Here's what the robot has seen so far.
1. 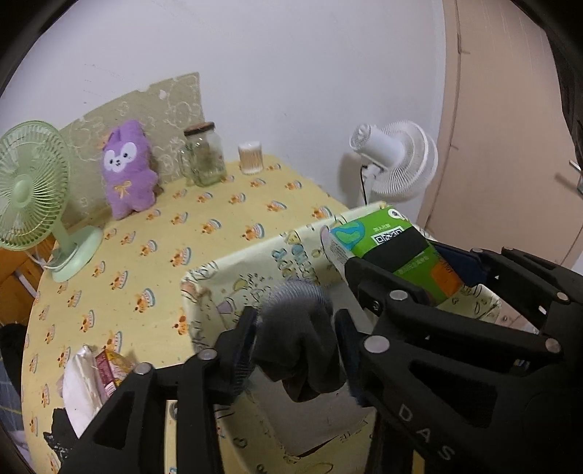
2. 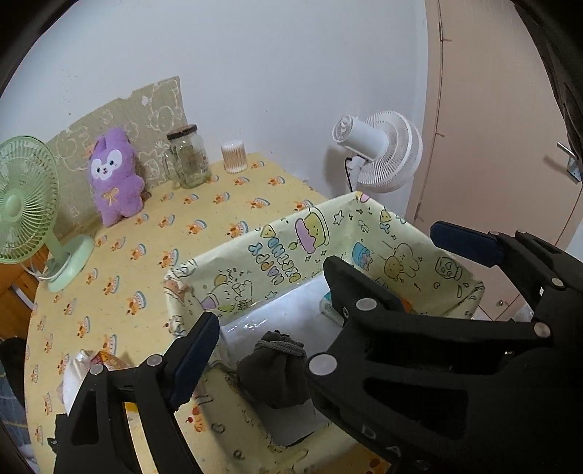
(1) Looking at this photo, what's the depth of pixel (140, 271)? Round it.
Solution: 11 inches.
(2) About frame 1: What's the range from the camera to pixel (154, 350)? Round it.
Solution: 8 inches.
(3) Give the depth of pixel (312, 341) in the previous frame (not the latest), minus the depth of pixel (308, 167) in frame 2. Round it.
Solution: -26 inches.
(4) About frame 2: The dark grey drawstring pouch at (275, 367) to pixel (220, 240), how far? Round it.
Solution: 9 inches.
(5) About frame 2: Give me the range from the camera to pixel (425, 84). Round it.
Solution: 27 inches.
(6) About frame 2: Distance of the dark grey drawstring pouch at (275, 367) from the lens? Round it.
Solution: 6 inches.
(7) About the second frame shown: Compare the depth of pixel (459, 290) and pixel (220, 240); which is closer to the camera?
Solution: Pixel (459, 290).
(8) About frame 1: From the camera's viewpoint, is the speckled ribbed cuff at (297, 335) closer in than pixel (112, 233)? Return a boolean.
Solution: True
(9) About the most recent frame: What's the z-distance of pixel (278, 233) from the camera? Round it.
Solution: 7 inches.
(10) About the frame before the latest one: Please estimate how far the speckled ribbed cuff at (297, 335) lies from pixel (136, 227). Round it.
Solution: 18 inches.
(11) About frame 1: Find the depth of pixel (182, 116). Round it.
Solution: 17 inches.
